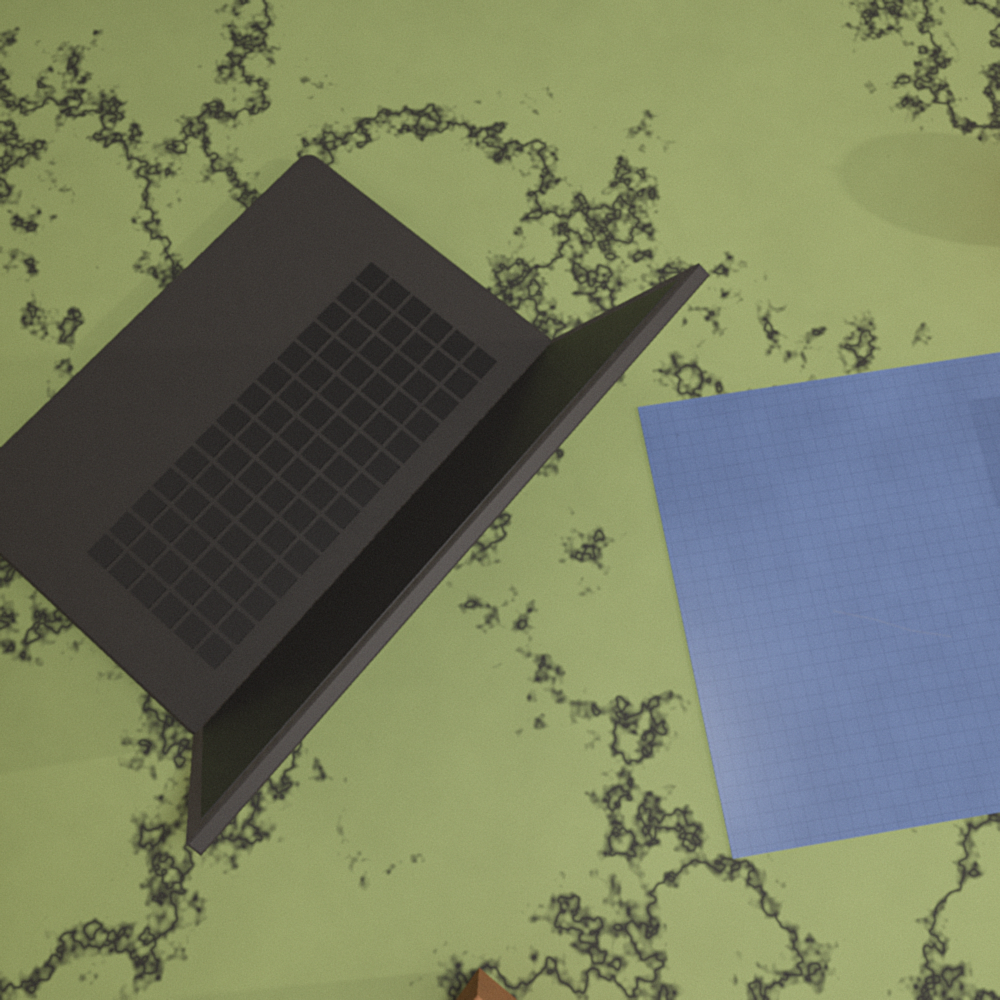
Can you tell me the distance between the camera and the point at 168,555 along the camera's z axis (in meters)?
0.621

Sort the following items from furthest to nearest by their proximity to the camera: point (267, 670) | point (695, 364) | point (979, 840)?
point (695, 364), point (979, 840), point (267, 670)

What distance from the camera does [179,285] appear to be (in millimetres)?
670

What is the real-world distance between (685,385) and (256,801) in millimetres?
378

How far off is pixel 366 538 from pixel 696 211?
1.067ft

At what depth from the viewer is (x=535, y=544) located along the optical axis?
0.637 m

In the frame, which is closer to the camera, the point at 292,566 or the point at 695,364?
the point at 292,566

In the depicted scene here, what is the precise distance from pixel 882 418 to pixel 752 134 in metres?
0.228

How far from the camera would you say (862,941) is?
1.894 feet

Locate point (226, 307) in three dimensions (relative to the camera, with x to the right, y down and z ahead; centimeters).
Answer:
(-18.2, -12.8, 66.6)

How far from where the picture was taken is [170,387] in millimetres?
651

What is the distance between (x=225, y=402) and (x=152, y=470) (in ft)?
0.207

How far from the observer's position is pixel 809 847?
59.1 centimetres

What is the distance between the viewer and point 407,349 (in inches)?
25.90

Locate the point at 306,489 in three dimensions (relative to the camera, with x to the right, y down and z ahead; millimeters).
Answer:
(-123, -7, 633)

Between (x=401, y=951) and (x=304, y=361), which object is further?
(x=304, y=361)

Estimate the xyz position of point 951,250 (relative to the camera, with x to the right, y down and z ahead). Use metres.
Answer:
(0.313, -0.173, 0.694)

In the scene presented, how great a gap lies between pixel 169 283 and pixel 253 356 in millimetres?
81

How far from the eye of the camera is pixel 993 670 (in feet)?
2.025

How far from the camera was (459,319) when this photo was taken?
665 millimetres

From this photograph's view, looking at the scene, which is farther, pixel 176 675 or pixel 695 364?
pixel 695 364

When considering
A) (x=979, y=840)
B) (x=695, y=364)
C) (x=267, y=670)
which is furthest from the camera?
(x=695, y=364)

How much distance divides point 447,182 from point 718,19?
242 mm
